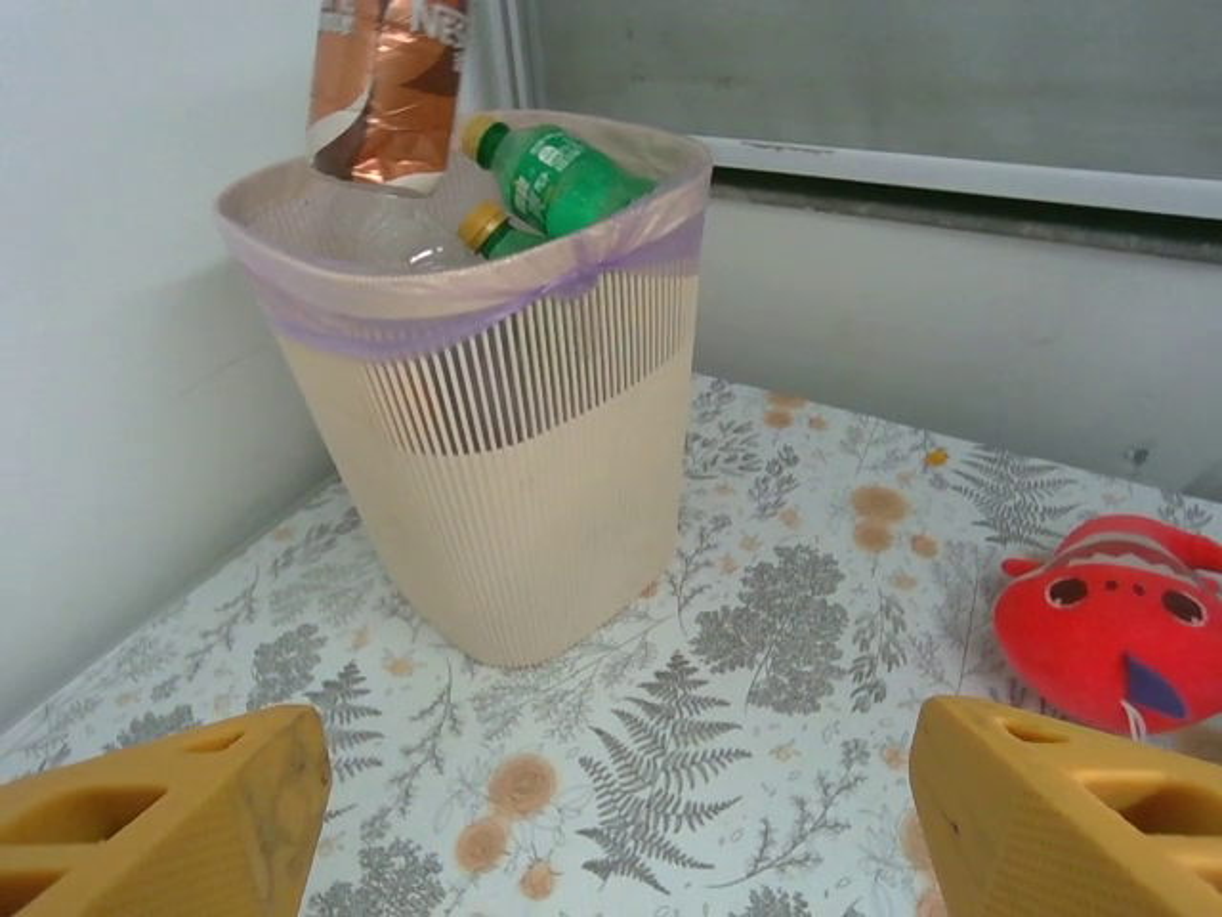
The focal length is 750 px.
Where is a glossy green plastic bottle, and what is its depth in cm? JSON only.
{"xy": [562, 186], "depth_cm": 45.4}
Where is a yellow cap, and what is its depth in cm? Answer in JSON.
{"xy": [489, 214], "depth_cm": 45.1}
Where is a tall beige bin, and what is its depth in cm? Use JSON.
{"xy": [499, 402], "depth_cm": 36.9}
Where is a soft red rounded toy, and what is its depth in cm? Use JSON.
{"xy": [1110, 625], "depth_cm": 41.4}
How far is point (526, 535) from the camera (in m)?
0.432
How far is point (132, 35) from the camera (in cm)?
50.3
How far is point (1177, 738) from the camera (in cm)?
44.6
